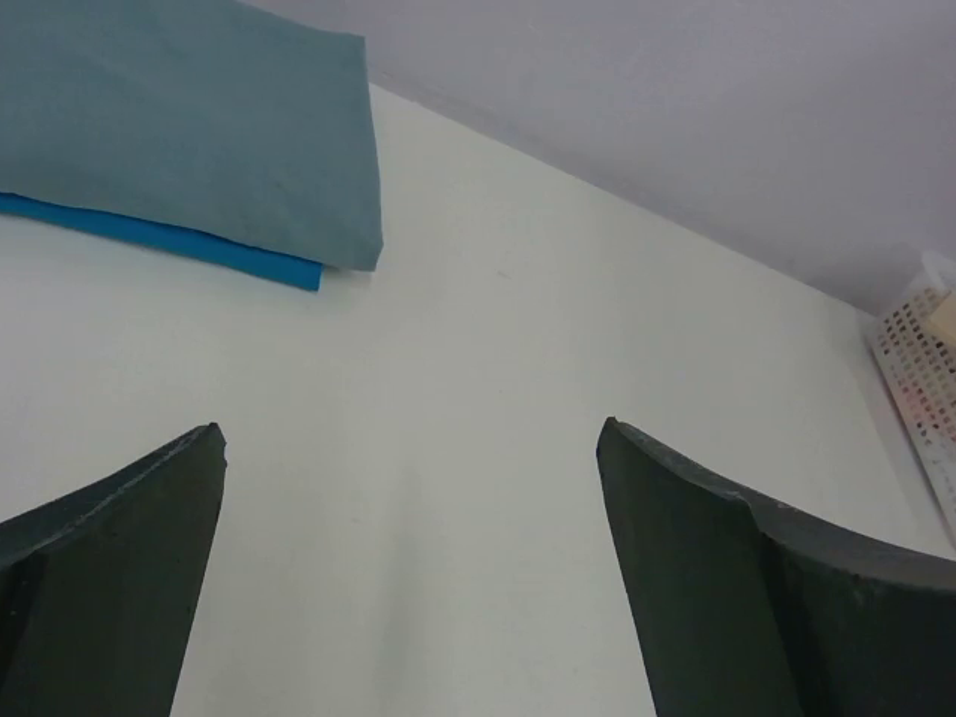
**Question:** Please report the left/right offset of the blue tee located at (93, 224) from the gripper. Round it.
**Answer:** 0.19m left

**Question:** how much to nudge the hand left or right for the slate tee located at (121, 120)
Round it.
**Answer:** 0.17m left

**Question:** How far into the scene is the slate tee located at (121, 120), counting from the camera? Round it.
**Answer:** approximately 0.37m

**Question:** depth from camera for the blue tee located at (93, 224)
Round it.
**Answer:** approximately 0.38m

